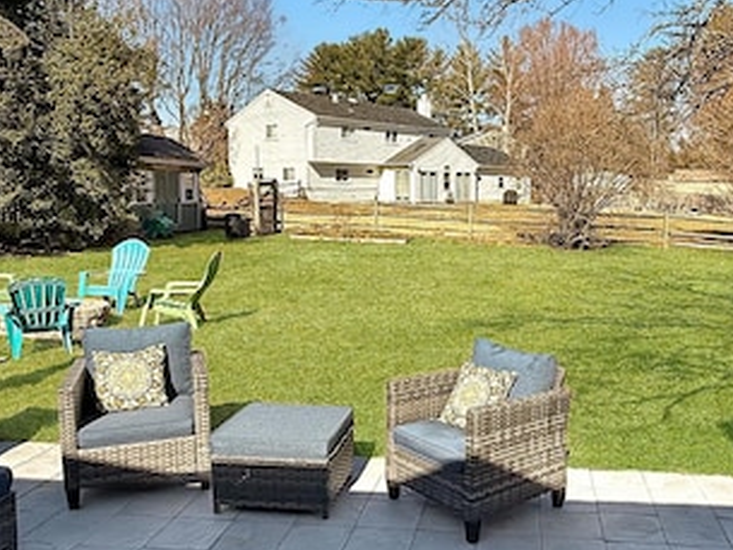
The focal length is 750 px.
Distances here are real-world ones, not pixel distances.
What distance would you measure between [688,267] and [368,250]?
7.47m

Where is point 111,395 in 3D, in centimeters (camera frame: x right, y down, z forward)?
(-159, 77, 524)

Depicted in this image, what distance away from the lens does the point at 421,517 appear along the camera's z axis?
15.0ft

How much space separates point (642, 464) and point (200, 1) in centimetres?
3317

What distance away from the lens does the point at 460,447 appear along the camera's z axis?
4.35 m

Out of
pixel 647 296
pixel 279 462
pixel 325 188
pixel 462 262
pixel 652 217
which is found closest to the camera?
pixel 279 462

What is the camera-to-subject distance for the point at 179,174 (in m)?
24.4

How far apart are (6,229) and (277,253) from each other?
5.66 metres

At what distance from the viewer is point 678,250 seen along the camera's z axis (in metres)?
18.7

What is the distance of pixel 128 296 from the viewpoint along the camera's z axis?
1133cm

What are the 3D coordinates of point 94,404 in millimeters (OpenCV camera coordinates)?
(-1695, 827, 5243)

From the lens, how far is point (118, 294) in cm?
1101

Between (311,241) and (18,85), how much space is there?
7329 mm

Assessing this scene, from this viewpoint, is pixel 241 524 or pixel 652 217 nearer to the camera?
pixel 241 524

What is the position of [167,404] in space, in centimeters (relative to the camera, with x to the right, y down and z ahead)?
(-127, 85, 529)

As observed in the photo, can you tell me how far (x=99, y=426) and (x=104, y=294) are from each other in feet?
21.9

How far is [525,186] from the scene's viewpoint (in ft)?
117

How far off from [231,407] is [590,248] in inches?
541

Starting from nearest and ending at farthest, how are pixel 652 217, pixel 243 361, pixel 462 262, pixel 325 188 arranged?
pixel 243 361 → pixel 462 262 → pixel 652 217 → pixel 325 188

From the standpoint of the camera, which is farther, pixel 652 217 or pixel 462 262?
pixel 652 217

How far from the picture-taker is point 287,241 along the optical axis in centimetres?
2030

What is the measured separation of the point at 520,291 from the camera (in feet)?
42.4

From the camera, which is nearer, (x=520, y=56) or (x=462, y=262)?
(x=462, y=262)
